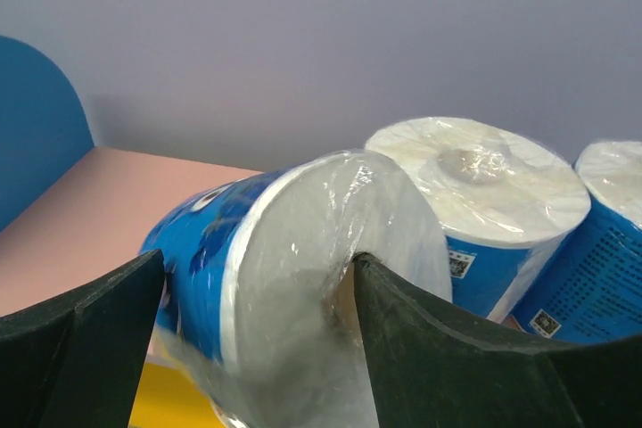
Between the pink top board located at (76,235) and the roll located at (504,192), which lies closer to the gripper fingers? Answer in a sentence. Answer: It's the roll.
